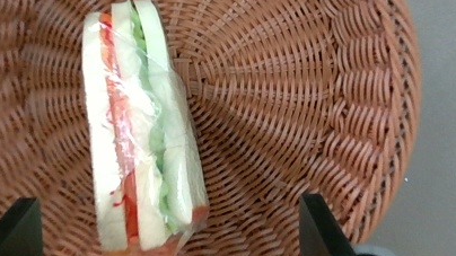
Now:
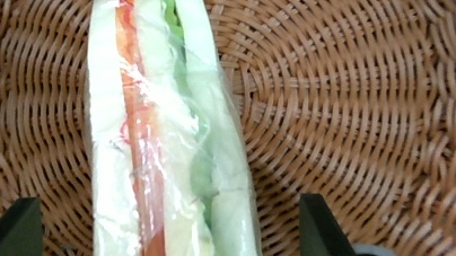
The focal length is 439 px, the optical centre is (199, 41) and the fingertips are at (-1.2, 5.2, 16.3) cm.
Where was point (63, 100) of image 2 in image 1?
[70, 93]
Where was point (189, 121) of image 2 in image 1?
[148, 106]
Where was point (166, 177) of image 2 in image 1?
[134, 142]
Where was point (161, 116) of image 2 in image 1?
[131, 104]
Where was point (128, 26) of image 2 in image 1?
[108, 43]
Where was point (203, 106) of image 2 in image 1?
[158, 96]
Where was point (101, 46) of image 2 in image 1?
[90, 58]
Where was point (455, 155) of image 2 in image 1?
[349, 113]
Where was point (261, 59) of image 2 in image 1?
[207, 54]
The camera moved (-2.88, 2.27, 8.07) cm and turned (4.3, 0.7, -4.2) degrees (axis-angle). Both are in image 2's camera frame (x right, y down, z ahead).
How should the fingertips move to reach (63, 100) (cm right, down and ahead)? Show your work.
Match in image 1: (70, 93)
Lens distortion: small
Corrected for the turn = (70, 93) rotated by (-4.3, -0.7, 4.2) degrees = (58, 117)
Parallax in y = 117 - 100 = 17 px
Pixels from centre = 117 - 41 = 76 px
Depth = (focal length * move down - pixels from centre * move ahead) / parallax = (439 * 2.27 - 76 * 8.07) / 17 = (996.53 - 613.32) / 17 = 383.21 / 17 = 22.5 cm
Right of the camera = (x - centre x) * depth / focal length = (63 - 199) * 22.5 / 439 = -7.0 cm
Down from the camera = (y - centre y) * depth / focal length = (100 - 41) * 22.5 / 439 = 3.0 cm
From the fingertips = (right, down, depth) - fingertips = (-7.0, 3.0, 22.5) - (-1.2, 5.2, 16.3) = (-5.8, -2.2, 6.2) cm
Would the fingertips close on that exact spot? no
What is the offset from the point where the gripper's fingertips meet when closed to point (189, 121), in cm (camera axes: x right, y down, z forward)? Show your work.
Match in image 1: (148, 106)
Lens distortion: small
Corrected for the turn = (148, 106) rotated by (-4.3, -0.7, 4.2) degrees = (136, 136)
Parallax in x = 136 - 189 = -53 px
Pixels from centre = 136 - 199 = -63 px
Depth = (focal length * move right - pixels from centre * move ahead) / parallax = (439 * (-2.88) - (-63) * 8.07) / (-53) = (-1264.32 - (-508.41)) / (-53) = -755.91 / (-53) = 14.3 cm
Right of the camera = (x - centre x) * depth / focal length = (189 - 199) * 14.3 / 439 = -0.3 cm
Down from the camera = (y - centre y) * depth / focal length = (121 - 41) * 14.3 / 439 = 2.6 cm
From the fingertips = (right, down, depth) - fingertips = (-0.3, 2.6, 14.3) - (-1.2, 5.2, 16.3) = (0.9, -2.6, -2.0) cm
Would the fingertips close on that exact spot? no
